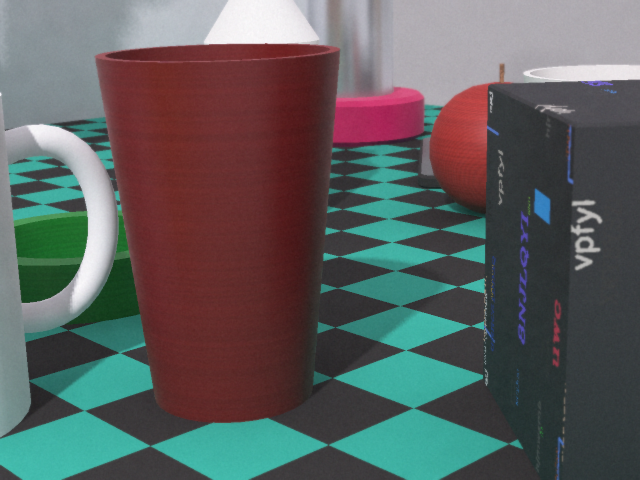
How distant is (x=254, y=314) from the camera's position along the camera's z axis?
0.307 metres

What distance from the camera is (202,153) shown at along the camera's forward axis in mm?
289

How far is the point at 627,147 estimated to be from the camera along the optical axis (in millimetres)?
237

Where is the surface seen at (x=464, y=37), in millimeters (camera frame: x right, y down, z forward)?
(515, -721, 3761)

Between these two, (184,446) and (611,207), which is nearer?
(611,207)

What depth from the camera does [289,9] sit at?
0.551 metres

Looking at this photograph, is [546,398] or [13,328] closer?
[546,398]

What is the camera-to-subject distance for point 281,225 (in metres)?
0.303

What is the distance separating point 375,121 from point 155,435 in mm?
524

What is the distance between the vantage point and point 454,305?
42.4 centimetres

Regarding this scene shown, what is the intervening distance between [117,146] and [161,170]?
1.9 centimetres

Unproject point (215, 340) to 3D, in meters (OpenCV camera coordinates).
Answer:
(-0.031, 0.029, 0.309)

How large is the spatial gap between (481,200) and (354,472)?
291 mm

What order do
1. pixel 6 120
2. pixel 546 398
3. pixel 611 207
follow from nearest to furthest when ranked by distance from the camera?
pixel 611 207 < pixel 546 398 < pixel 6 120

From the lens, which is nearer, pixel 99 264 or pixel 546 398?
pixel 546 398

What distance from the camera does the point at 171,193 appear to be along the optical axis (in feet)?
0.969

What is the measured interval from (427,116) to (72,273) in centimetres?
60.6

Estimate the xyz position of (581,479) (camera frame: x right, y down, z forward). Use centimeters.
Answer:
(6.4, 5.8, 25.7)

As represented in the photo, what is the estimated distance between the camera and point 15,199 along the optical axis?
647 millimetres

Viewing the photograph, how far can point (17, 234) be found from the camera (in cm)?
47.3

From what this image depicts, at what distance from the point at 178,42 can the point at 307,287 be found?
785 millimetres

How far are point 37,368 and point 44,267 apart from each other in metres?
0.053

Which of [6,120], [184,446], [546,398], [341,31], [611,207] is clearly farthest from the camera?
[6,120]
